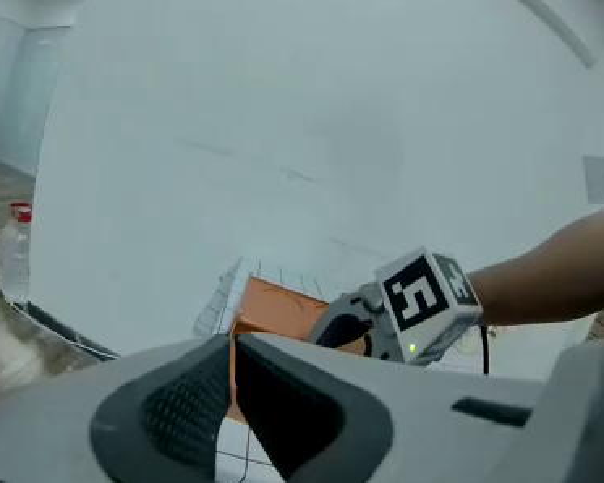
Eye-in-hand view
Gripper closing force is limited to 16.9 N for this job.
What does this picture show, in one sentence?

A gripper with dark fingers and a second hand-held gripper carrying a marker cube are working around an orange-brown object on a white surface, with a person's arm reaching in from the right.

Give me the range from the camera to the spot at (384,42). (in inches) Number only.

25.8

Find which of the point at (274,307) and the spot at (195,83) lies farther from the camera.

spot at (195,83)

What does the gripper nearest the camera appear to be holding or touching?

The edge of an orange-brown object

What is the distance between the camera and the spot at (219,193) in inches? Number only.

28.2

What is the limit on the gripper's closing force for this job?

The closing force is limited to 16.9 N.

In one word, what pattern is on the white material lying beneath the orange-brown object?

Grid

